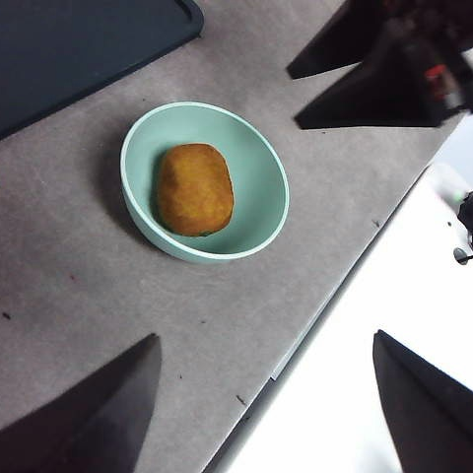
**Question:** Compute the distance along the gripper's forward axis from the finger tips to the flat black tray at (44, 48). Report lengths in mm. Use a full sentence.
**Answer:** Moving straight along its axis, the tool tip reaches the level of the flat black tray at (44, 48) after 267mm.

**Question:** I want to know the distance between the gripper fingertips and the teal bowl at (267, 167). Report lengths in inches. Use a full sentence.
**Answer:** The distance from the fingertips to the teal bowl at (267, 167) is 9.4in.

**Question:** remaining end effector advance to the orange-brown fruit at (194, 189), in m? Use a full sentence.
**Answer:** Measured along the approach axis, the fingertips are short of the orange-brown fruit at (194, 189) by 0.196m.

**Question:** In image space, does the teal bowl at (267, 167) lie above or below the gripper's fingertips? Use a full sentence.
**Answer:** In the photo, the teal bowl at (267, 167) is above the gripper's fingertips.

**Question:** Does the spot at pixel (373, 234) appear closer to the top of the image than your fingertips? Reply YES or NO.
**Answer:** YES.

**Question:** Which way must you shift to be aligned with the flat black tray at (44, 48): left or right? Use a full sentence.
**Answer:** In this image, the flat black tray at (44, 48) sits on the gripper's left.

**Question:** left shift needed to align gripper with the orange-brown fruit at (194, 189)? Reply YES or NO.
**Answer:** YES

